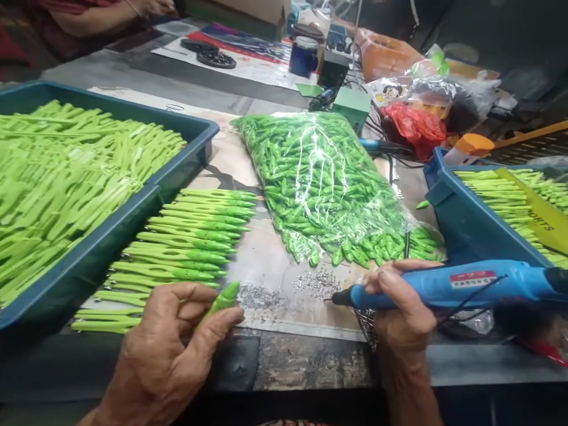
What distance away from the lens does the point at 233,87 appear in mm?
747

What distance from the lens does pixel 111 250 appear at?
29.9cm

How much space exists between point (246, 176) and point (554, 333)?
587mm

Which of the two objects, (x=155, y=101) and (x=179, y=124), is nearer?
(x=179, y=124)

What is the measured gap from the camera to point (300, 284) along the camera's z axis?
32.4 cm

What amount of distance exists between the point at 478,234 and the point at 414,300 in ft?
0.72

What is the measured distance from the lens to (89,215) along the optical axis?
0.31 meters

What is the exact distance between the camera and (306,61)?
85.9 centimetres

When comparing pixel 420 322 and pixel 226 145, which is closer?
pixel 420 322

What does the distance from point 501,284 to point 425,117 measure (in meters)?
0.76

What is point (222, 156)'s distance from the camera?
508 mm

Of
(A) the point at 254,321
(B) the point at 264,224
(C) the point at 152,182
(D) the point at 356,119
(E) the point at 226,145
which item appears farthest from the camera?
(D) the point at 356,119

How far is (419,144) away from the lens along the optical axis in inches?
27.49

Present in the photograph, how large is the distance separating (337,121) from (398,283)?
0.46 metres

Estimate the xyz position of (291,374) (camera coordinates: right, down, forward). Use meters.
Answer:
(0.009, 0.232, 0.248)

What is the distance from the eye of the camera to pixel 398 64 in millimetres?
1308

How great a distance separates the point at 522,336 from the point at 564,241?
19.8 centimetres

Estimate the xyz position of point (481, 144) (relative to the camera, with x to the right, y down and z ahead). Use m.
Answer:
(0.422, -0.198, 0.450)

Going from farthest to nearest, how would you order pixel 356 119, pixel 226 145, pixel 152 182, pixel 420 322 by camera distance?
pixel 356 119 → pixel 226 145 → pixel 152 182 → pixel 420 322

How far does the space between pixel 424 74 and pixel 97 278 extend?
3.536 feet

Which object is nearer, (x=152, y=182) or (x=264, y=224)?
(x=152, y=182)

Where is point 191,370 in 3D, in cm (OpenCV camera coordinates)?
(-5.4, 12.8, 15.0)

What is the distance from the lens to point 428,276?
0.564ft
